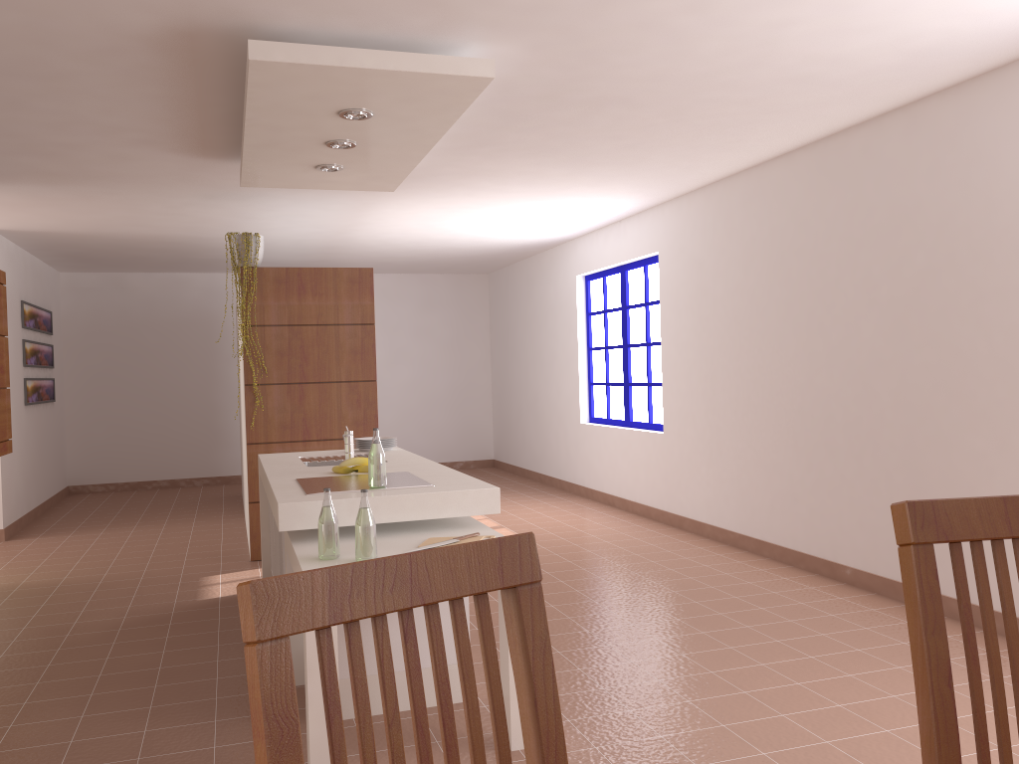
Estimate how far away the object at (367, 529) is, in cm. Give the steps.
Endpoints: (365, 489), (366, 559)
Physical size ~ 22.6 cm
Apparent size = sqrt((366 - 365)**2 + (559 - 489)**2) = 70 px
Focal length ~ 880 px
Distance from the camera = focal length * physical size / apparent size = 880 * 22.6 / 70 = 284.1 cm
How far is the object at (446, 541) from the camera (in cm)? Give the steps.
Endpoints: (419, 545), (489, 535)
Physical size ~ 24.3 cm
Apparent size = sqrt((489 - 419)**2 + (545 - 535)**2) = 71 px
Distance from the camera = focal length * physical size / apparent size = 880 * 24.3 / 71 = 301.2 cm
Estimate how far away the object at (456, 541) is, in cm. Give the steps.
Endpoints: (417, 547), (494, 535)
Physical size ~ 27.3 cm
Apparent size = sqrt((494 - 417)**2 + (547 - 535)**2) = 78 px
Distance from the camera = focal length * physical size / apparent size = 880 * 27.3 / 78 = 308.0 cm
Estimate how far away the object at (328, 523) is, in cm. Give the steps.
Endpoints: (327, 487), (329, 559)
Physical size ~ 23.7 cm
Apparent size = sqrt((329 - 327)**2 + (559 - 487)**2) = 72 px
Distance from the camera = focal length * physical size / apparent size = 880 * 23.7 / 72 = 289.7 cm
